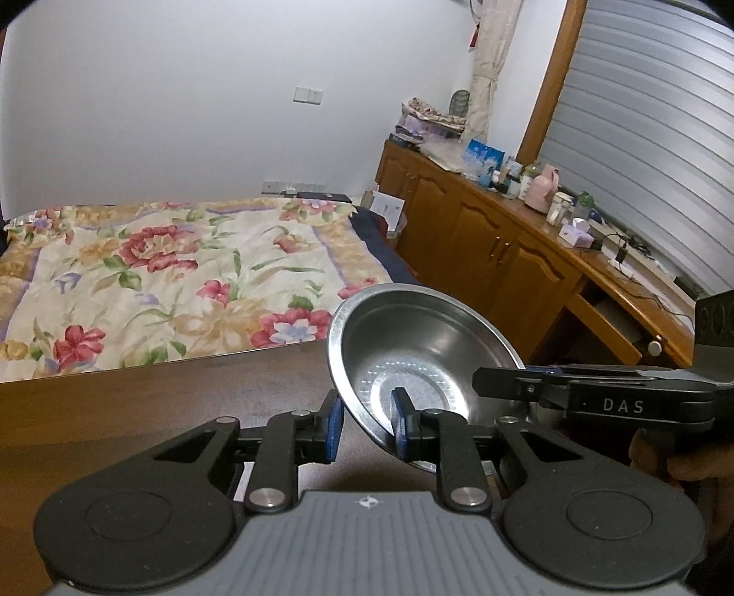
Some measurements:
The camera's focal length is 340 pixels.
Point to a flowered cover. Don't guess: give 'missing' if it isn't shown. (175,275)
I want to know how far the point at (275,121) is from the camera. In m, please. 1.605 m
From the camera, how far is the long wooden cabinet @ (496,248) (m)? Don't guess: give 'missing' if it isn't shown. 1.371 m
